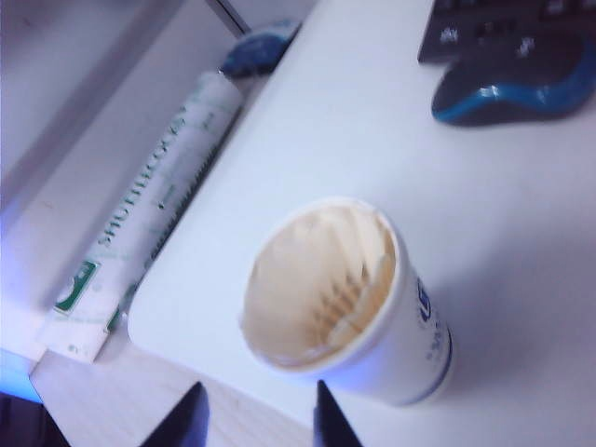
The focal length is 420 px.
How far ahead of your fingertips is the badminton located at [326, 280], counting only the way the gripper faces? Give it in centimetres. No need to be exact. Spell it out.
eight centimetres
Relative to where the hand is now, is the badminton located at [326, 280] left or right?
right
